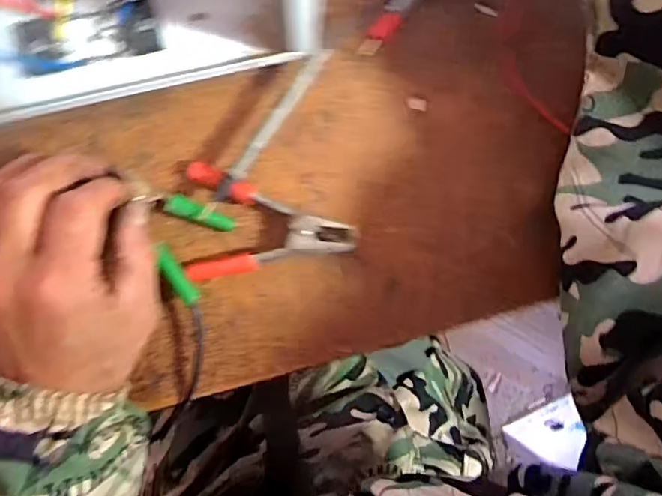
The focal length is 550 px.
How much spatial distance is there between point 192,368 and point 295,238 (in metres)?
0.103

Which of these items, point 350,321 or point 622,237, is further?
point 350,321

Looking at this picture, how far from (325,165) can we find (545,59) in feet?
0.532

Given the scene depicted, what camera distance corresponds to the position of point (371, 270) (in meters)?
0.351

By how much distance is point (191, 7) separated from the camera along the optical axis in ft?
1.076

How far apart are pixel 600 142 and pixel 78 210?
30.3 cm

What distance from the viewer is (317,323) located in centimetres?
35.1

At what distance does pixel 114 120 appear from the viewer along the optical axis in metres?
0.343

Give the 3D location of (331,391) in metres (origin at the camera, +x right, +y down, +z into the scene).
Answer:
(0.000, 0.165, 0.629)

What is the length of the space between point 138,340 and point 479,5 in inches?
11.73

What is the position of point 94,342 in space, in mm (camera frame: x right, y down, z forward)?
(-119, 47, 279)

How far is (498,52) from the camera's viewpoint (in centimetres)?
36.0

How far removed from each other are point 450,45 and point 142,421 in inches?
12.04

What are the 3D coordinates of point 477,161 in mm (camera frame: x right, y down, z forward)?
(97, -57, 359)

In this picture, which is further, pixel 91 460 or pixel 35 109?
pixel 35 109

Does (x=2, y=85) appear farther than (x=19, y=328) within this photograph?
Yes

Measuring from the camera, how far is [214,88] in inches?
13.70

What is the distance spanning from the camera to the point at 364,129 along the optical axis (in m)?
0.357

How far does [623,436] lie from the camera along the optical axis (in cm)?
31.9

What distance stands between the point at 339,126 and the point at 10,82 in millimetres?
194

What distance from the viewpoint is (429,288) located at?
1.155 feet

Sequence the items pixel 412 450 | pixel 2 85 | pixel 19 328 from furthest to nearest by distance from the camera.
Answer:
pixel 412 450, pixel 2 85, pixel 19 328

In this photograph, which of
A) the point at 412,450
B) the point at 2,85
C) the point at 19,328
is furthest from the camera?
the point at 412,450
